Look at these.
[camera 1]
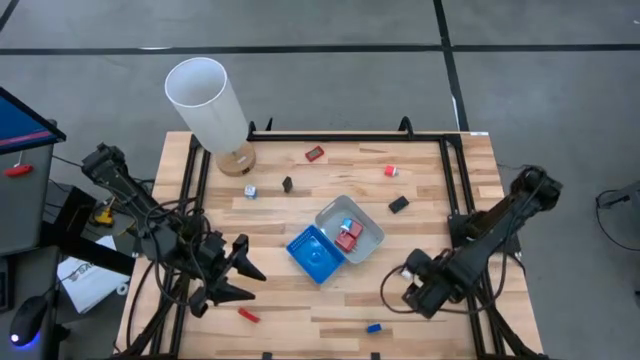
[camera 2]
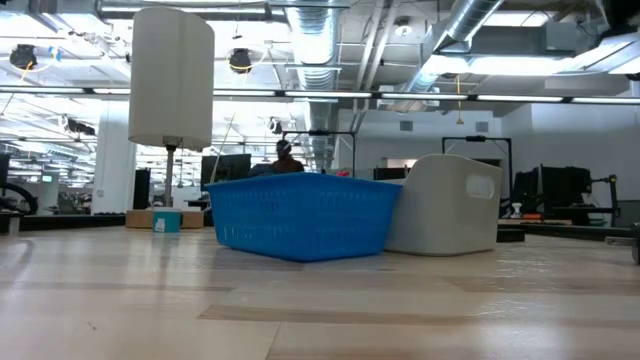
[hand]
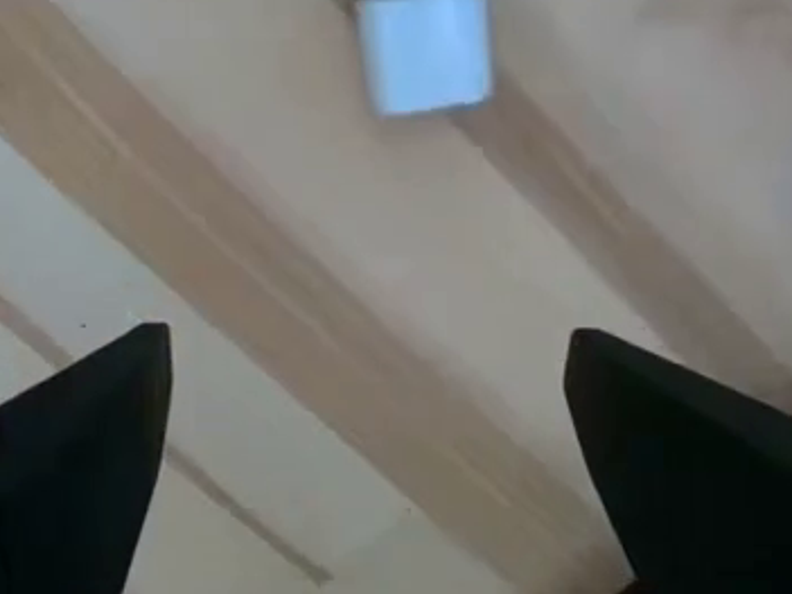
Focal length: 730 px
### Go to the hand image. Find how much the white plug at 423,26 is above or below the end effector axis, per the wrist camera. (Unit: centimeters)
Up 4.1 cm.

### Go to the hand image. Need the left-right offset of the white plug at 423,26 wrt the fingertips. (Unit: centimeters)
Right 1.7 cm.

